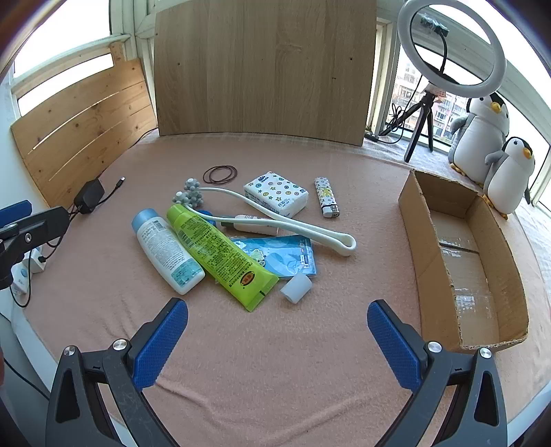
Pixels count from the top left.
Prompt: Give your best guess for how wide the green tube at (234, 269) is.
Response: 42 millimeters

Prompt: So how far away from us is the green tube at (234, 269) in this picture?
Response: 217 millimeters

Prompt: I want to know how far the green tube at (234, 269) is from the curved white massager handle at (341, 242).
Response: 127 millimeters

Prompt: What's the distance to the curved white massager handle at (341, 242) from the camera position?
Response: 244 millimeters

